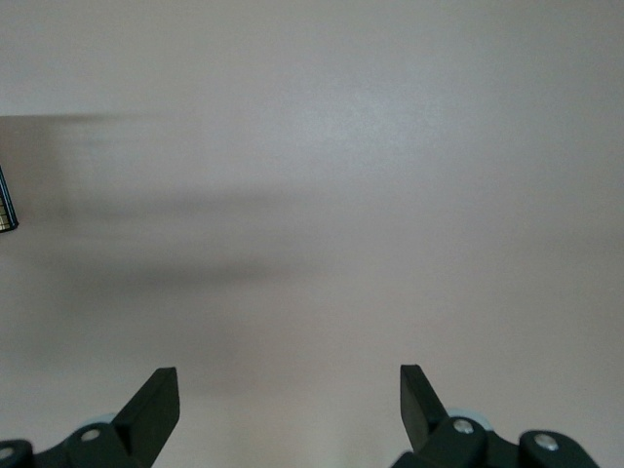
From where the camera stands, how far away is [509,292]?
23.09 inches

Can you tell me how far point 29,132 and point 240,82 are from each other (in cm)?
30.0

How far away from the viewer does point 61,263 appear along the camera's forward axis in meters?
0.554

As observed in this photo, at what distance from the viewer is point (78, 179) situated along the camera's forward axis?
531mm

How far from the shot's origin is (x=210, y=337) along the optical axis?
58.4 cm

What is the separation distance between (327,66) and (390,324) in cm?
39.0

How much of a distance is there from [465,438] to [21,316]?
26.68 inches

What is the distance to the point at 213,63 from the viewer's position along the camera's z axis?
0.508 m

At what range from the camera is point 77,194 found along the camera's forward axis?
1.755 feet

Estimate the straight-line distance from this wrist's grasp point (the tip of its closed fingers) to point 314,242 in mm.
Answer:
399

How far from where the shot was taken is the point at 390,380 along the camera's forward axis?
60.9 cm

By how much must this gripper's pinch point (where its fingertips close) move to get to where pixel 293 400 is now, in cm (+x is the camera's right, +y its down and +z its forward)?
(-2.2, 20.8, 44.7)

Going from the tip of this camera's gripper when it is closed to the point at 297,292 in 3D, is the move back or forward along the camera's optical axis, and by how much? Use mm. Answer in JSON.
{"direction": "forward", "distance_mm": 410}

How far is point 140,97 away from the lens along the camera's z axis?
51.3cm

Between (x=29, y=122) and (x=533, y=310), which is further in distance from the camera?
(x=533, y=310)

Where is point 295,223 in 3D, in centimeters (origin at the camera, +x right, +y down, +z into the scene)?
(-2.7, -1.7, 55.3)

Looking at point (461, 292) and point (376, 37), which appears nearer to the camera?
point (376, 37)

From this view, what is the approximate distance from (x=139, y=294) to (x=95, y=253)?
0.288ft

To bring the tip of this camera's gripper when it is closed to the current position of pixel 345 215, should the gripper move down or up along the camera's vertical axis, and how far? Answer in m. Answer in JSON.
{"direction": "up", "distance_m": 0.088}

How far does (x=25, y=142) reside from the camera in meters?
0.519

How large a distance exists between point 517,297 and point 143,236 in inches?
22.73

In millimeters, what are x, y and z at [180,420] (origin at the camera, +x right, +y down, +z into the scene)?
(-218, 302, 611)

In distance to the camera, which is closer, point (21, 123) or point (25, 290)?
point (21, 123)

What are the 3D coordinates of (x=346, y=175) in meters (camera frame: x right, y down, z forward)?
(0.046, -0.087, 0.542)
